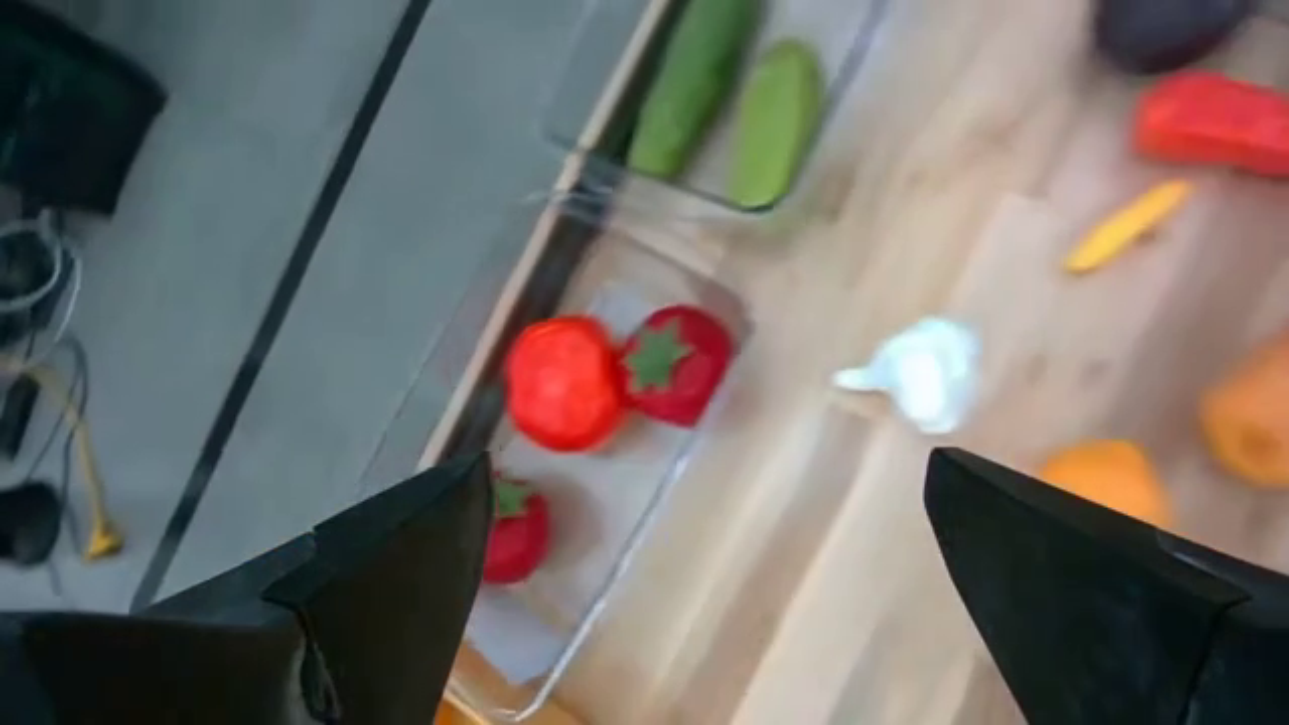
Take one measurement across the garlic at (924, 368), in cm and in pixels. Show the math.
Physical size ≈ 5.3 cm
Endpoints: (880, 345), (976, 396)
Size in the image = √((976 - 880)² + (396 - 345)²) = 109 px
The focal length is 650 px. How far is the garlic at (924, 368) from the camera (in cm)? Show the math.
Depth = focal length · physical size / size in the image = 650 · 5.3 / 109 = 31.6 cm
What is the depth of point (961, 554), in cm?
9.6
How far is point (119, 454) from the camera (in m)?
1.897
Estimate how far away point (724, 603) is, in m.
0.379
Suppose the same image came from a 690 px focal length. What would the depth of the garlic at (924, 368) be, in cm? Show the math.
Depth = focal length · physical size / size in the image = 690 · 5.3 / 109 = 33.6 cm
